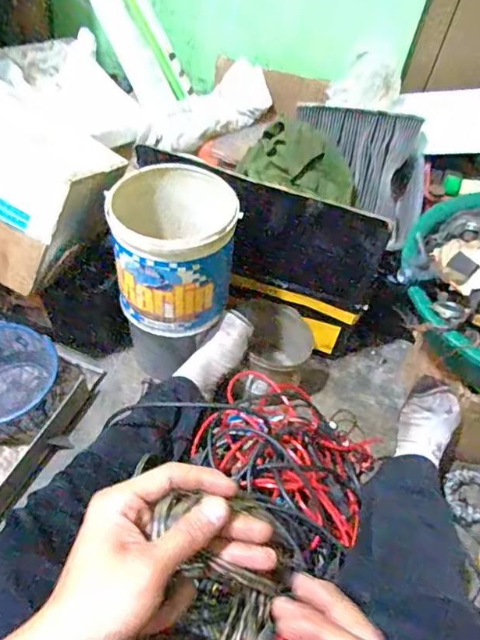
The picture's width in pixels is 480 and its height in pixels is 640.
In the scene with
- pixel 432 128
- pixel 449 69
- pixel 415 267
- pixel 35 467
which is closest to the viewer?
pixel 415 267

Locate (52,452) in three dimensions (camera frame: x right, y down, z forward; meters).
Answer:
(-0.310, 0.220, 0.800)

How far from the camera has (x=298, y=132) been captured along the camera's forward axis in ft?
2.671

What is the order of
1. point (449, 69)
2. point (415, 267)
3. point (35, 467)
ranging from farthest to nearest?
point (449, 69), point (35, 467), point (415, 267)

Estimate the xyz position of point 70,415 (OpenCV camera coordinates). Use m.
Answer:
(-0.286, 0.162, 0.822)

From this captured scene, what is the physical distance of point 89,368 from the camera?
0.906 m

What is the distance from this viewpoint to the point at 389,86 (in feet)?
2.821

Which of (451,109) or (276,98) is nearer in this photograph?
(451,109)

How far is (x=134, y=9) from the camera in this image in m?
0.904

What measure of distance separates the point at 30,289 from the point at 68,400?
0.204m

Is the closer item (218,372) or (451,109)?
(218,372)

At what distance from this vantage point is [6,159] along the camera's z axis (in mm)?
677

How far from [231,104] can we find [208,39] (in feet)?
0.451

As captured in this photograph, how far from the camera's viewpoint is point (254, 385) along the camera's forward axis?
858 millimetres

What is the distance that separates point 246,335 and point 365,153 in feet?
1.171

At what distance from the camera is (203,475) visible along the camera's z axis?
30.2 centimetres

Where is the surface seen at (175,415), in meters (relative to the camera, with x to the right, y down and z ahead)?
(-0.096, 0.142, 0.727)

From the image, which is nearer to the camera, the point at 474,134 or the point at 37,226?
the point at 37,226

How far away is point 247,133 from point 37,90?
0.387m

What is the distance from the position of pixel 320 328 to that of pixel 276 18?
1.893 feet

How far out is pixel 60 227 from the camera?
0.681 m

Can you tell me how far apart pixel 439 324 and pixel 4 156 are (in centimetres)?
61.4

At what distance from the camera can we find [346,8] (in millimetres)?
921
